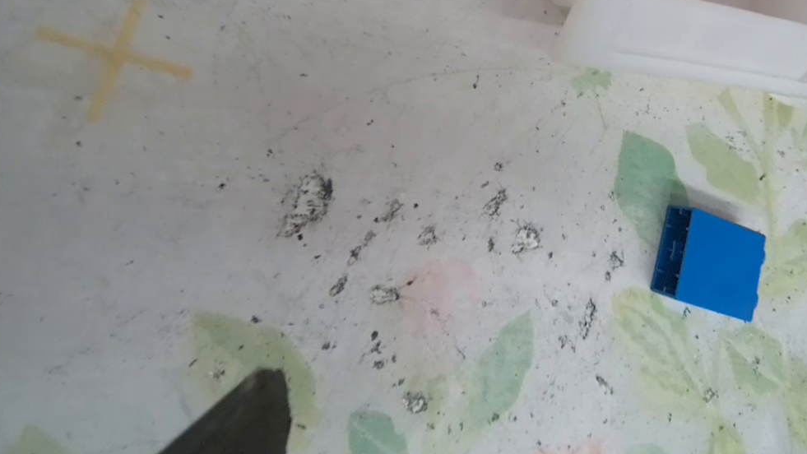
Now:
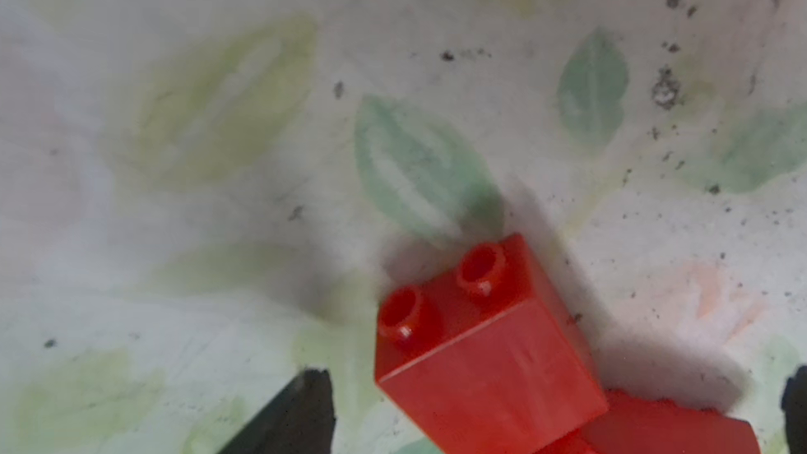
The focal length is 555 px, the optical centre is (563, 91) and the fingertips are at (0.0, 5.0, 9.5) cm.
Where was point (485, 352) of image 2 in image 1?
out of view
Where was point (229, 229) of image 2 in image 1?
out of view
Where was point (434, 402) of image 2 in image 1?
out of view
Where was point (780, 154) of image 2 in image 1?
[514, 365]
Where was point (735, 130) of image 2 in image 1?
[475, 381]
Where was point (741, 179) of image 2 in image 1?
[505, 397]
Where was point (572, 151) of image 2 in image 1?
out of view
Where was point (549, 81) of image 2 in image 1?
out of view
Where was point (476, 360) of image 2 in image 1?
out of view
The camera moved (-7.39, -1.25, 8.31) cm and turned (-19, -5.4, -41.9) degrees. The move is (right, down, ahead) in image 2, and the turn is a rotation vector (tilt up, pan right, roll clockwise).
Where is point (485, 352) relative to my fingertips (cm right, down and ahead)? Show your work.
Match in image 1: out of view, so can't triangulate
Depth by eye ≈ 9.5 cm
Right of the camera ≈ -1.3 cm
Down from the camera ≈ 4.2 cm
Offset = (right, down, depth) - fingertips = (-1.3, 4.2, 9.5) - (0.0, 5.0, 9.5) = (-1.3, -0.8, 0.0) cm
Between the fingers? yes
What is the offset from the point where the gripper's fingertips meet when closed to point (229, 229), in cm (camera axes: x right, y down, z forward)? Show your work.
Match in image 1: out of view, so can't triangulate
Depth by eye ≈ 9.1 cm
Right of the camera ≈ -5.5 cm
Down from the camera ≈ 2.1 cm
Offset = (right, down, depth) - fingertips = (-5.5, 2.1, 9.1) - (0.0, 5.0, 9.5) = (-5.5, -2.9, -0.4) cm
Between the fingers? no
